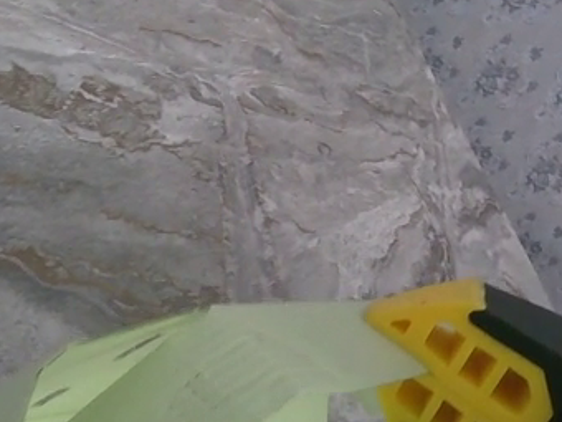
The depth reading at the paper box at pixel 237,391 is 5.4 in.
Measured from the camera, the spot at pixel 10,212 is 11.7 in away.
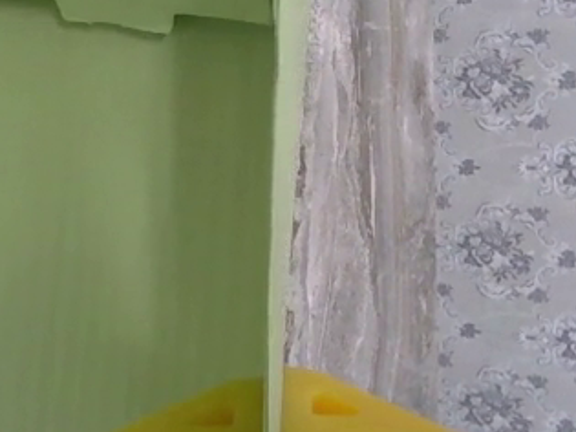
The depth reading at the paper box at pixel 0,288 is 5.1 in.
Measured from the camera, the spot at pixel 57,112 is 5.1 in away.
